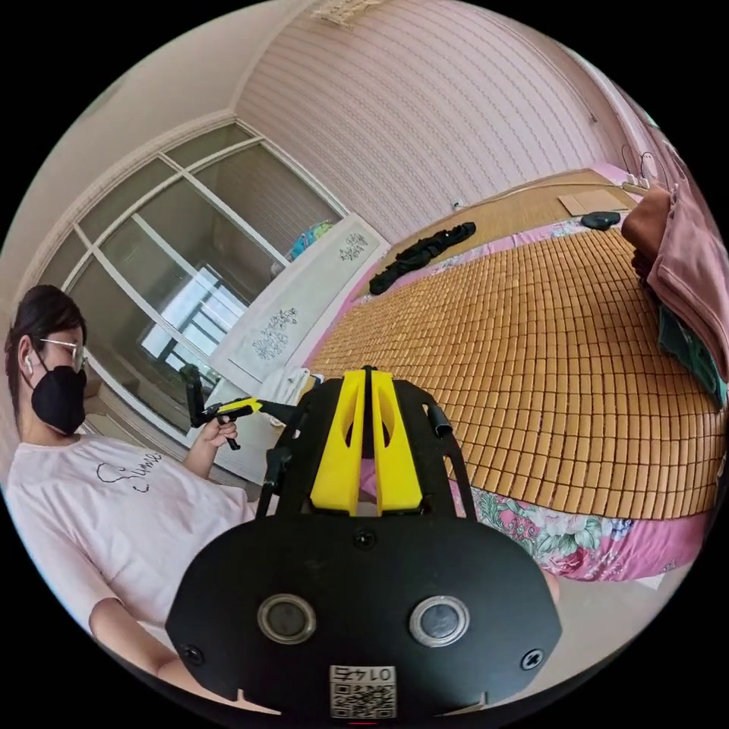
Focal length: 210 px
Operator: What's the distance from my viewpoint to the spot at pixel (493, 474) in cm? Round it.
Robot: 31 centimeters
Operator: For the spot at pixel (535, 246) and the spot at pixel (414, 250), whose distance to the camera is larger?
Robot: the spot at pixel (414, 250)
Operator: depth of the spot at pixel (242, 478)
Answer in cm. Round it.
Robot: 129 centimeters
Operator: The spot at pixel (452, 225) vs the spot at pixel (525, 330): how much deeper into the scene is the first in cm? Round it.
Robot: 78 centimeters
